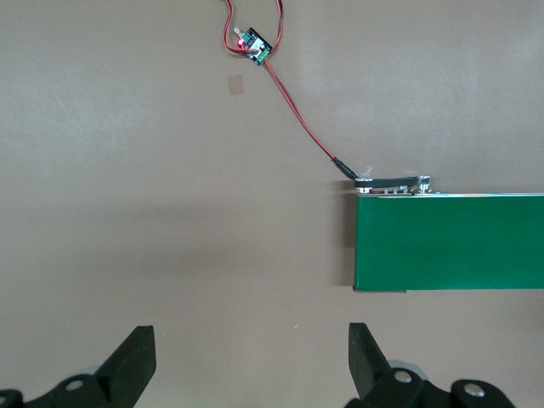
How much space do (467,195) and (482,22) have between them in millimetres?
271

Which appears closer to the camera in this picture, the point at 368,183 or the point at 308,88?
the point at 368,183

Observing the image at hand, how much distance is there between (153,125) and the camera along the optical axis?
0.550 metres

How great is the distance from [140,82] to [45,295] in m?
0.434

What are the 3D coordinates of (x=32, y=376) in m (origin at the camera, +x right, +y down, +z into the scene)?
(-0.478, 0.333, 0.647)

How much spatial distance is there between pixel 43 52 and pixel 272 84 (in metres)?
0.378

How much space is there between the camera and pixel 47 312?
621mm

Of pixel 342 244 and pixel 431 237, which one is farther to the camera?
pixel 342 244

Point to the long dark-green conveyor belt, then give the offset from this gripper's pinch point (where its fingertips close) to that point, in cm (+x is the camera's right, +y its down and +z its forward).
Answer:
(450, 242), offset (27.9, -0.9, 33.5)

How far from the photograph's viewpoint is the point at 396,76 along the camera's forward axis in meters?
0.523

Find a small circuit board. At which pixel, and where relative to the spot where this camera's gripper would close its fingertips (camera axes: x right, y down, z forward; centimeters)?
(256,47), offset (-1.8, -31.2, 34.6)

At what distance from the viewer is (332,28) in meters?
0.513

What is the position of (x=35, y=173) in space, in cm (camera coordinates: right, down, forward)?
(-42.0, -5.9, 57.2)

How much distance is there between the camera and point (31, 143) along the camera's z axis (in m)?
0.562

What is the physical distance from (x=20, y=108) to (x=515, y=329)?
0.952 m

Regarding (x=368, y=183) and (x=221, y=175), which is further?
(x=221, y=175)

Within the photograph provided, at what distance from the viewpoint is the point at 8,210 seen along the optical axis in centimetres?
58.5

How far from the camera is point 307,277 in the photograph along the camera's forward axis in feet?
1.936

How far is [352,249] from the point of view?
578mm
